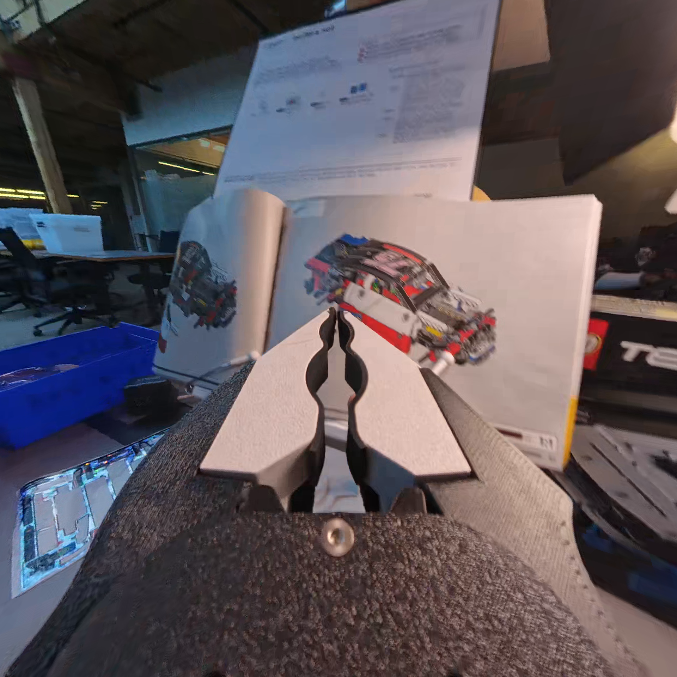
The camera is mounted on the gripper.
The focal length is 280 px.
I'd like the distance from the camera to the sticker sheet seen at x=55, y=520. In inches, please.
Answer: About 13.0in
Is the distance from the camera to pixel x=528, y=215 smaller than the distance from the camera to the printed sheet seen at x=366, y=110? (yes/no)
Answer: Yes
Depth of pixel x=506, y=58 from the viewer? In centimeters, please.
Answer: About 254.4cm
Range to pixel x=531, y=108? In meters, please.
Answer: About 2.878m
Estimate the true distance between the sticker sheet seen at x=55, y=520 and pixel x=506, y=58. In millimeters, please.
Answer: About 3958mm
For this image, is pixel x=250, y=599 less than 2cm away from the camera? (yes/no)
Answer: No
